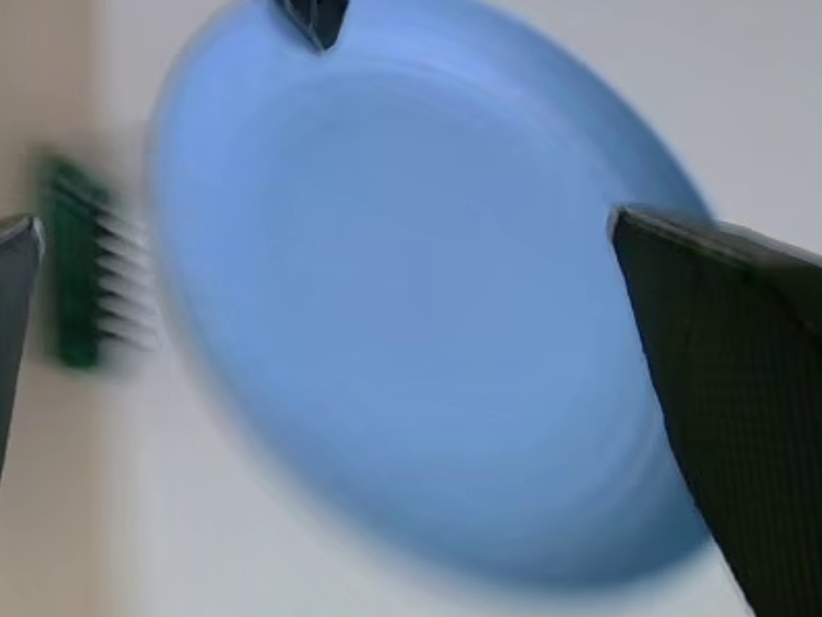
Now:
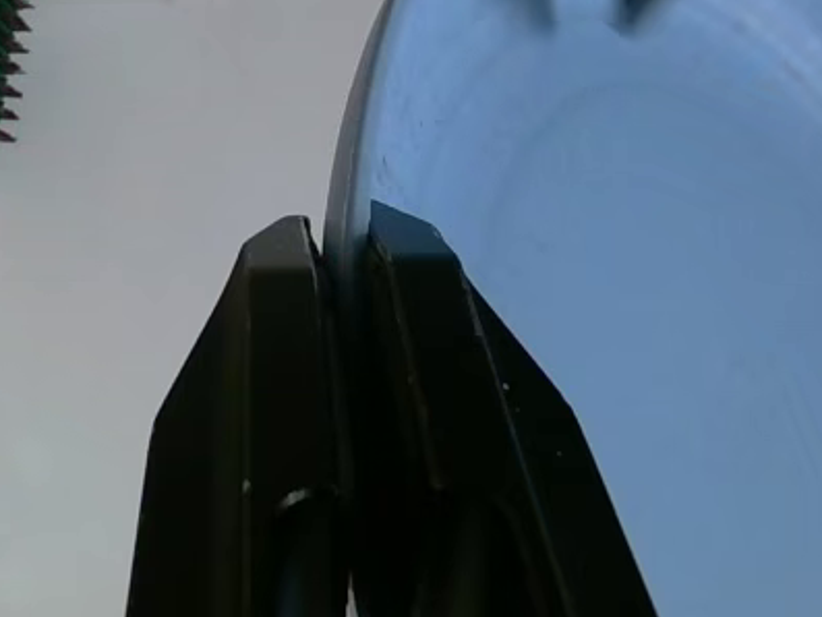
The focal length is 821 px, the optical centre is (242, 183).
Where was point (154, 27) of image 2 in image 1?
hidden
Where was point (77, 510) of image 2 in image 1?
out of view
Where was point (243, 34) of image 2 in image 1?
hidden
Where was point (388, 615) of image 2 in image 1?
on the gripper
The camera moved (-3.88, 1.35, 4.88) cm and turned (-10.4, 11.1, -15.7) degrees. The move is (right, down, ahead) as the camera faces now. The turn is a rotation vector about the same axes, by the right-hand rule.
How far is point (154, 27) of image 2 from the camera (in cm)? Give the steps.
Same point in image 1: hidden, so can't triangulate
Estimated depth ≈ 59.7 cm
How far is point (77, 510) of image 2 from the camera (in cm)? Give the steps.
Same point in image 1: out of view, so can't triangulate
Estimated depth ≈ 53.9 cm
